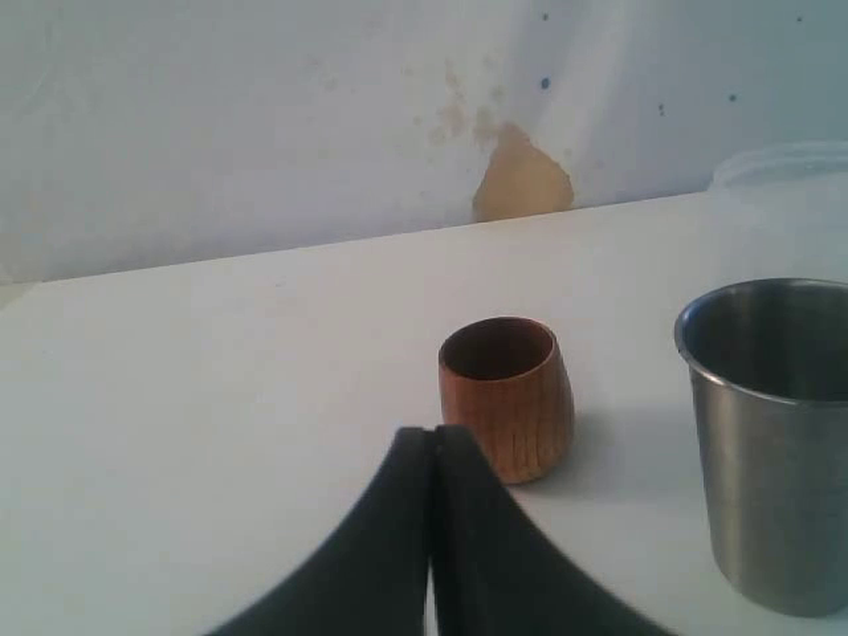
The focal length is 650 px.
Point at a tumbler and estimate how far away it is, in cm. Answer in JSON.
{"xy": [777, 437], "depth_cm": 22.2}
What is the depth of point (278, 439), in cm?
43.7
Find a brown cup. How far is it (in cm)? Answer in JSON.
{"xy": [506, 398], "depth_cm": 32.3}
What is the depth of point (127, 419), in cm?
49.3
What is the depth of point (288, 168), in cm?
73.2
